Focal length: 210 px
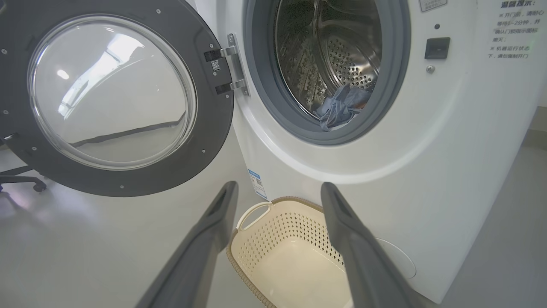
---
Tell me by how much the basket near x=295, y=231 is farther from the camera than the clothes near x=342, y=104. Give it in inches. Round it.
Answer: 7
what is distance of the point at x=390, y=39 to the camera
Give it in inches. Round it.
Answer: 10
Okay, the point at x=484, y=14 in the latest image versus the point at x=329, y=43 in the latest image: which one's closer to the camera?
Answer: point at x=484, y=14 in the latest image
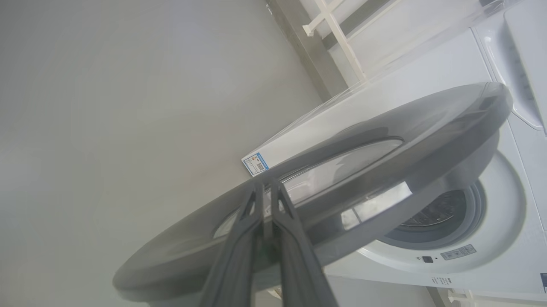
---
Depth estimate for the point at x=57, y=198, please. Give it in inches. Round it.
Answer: 19
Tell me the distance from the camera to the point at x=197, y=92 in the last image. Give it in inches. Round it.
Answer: 32
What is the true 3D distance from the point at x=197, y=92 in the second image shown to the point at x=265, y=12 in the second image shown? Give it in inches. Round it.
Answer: 32
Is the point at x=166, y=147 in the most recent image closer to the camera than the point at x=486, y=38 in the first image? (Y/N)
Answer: N
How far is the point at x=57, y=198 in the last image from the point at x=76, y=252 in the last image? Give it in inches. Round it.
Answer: 5
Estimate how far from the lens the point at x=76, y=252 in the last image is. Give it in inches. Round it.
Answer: 18
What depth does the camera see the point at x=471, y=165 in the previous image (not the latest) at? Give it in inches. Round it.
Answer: 10
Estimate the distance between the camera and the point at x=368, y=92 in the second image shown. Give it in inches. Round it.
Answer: 17
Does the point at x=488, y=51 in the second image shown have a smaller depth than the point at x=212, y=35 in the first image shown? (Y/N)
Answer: Y
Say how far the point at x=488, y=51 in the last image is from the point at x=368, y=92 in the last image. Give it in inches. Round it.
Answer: 8
